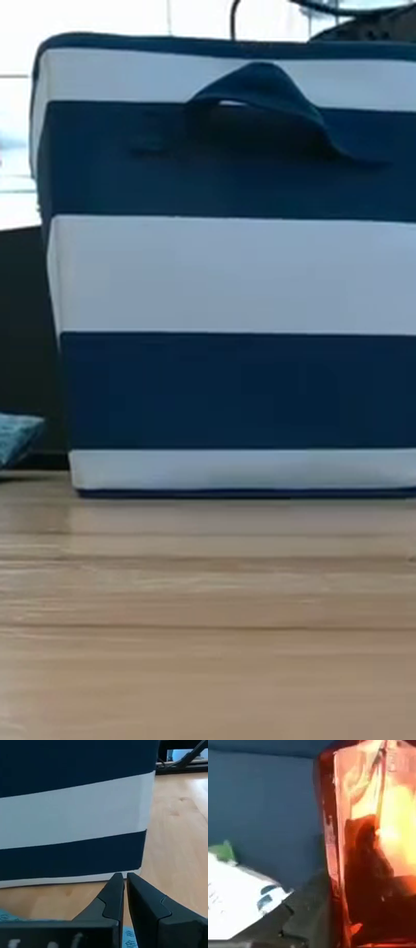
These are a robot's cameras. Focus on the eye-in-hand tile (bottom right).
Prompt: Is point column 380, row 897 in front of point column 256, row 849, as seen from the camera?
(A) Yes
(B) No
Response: A

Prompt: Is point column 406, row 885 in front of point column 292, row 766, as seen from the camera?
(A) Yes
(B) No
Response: A

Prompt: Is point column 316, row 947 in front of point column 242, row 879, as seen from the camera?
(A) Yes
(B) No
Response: A

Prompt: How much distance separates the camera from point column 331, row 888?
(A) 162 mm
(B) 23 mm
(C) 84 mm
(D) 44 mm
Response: C

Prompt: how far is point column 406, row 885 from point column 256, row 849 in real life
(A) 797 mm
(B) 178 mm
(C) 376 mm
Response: B

